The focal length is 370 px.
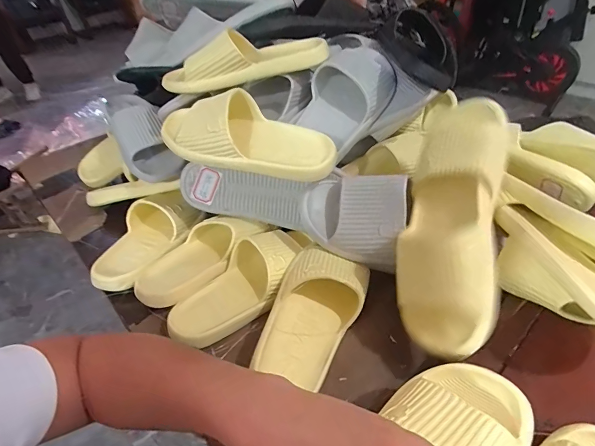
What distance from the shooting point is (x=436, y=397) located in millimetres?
312

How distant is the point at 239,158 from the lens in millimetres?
491

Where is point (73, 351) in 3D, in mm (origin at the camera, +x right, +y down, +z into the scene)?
(-196, 113, 320)

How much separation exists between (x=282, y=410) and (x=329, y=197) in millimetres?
322

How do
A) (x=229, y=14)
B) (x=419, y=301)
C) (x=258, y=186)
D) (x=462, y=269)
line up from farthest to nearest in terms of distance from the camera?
(x=229, y=14), (x=258, y=186), (x=419, y=301), (x=462, y=269)

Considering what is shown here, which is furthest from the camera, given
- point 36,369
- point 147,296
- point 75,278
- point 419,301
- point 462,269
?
point 75,278

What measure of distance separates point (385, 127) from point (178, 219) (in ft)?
1.25

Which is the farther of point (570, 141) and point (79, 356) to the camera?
point (570, 141)

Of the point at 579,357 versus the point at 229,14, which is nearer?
the point at 579,357

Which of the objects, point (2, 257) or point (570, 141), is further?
point (2, 257)

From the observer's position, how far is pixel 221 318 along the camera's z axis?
47.6 cm

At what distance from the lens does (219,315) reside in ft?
1.58

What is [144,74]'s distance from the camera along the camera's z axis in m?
0.67

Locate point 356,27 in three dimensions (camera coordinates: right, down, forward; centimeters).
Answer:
(11.2, -37.4, 69.7)

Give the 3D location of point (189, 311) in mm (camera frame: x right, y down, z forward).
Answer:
(-143, 117, 484)

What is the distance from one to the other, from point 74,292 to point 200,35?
138.3 cm

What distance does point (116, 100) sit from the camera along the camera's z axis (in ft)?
2.41

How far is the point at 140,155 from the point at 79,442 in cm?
102.3

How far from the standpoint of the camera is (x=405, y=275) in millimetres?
416

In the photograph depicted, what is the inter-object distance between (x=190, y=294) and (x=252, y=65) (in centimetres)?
34.1

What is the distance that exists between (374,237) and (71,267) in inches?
63.60

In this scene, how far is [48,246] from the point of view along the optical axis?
174.3 cm

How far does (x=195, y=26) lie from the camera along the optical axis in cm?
64.7
